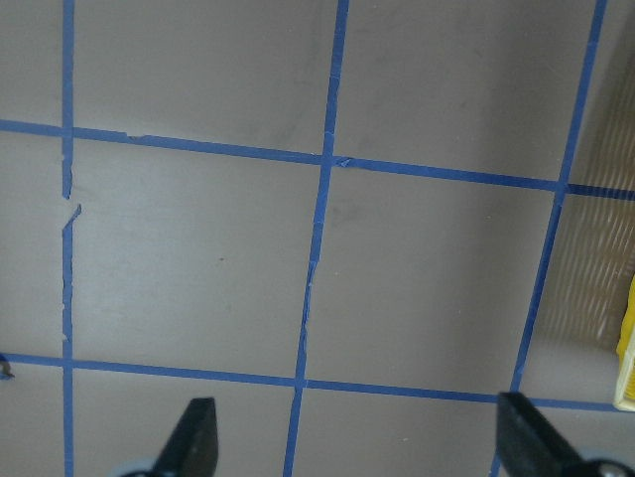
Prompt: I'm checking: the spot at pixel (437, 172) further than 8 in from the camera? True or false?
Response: True.

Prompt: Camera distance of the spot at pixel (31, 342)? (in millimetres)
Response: 481

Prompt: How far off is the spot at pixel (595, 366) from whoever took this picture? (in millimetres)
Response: 510

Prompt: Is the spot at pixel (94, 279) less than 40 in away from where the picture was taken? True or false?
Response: True.

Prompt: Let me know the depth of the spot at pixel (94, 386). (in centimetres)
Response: 49.4

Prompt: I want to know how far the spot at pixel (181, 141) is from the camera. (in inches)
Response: 17.3

